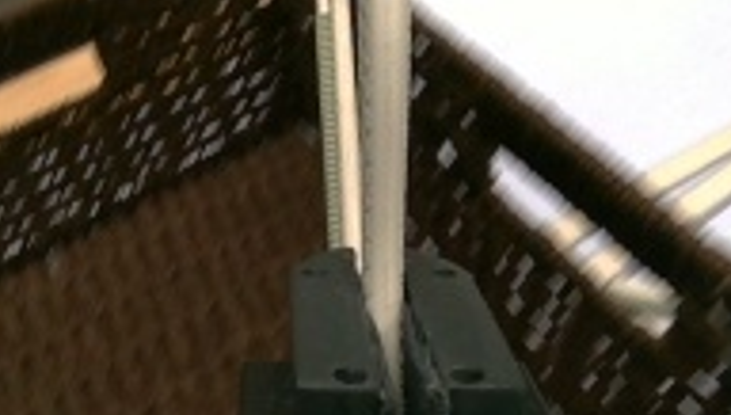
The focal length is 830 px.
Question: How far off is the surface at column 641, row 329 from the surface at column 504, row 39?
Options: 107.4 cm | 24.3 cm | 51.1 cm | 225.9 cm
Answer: 24.3 cm

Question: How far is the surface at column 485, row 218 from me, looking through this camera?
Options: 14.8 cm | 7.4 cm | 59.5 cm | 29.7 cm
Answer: 29.7 cm

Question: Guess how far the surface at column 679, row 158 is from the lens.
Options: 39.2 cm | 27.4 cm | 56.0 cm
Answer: 39.2 cm

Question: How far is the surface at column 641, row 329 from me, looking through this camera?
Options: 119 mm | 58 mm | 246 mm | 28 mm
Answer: 246 mm

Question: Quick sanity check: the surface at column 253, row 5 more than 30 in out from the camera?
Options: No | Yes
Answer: No

